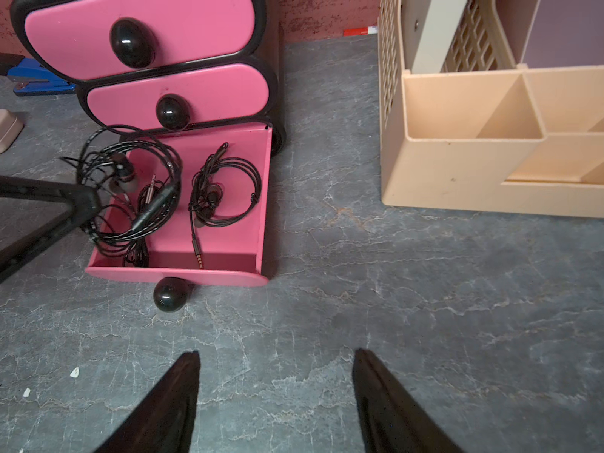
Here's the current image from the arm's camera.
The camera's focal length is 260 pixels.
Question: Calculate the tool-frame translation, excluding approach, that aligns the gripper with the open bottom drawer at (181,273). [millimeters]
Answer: The alignment correction needed for the open bottom drawer at (181,273) in gripper coordinates is 79 millimeters to the left and 47 millimeters down.

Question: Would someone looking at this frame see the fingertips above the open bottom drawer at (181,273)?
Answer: No.

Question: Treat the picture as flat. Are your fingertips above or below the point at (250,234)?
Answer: The fingertips appear below the point at (250,234) in the picture.

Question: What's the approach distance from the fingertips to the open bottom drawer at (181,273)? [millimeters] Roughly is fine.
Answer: The open bottom drawer at (181,273) is 115 millimeters ahead.

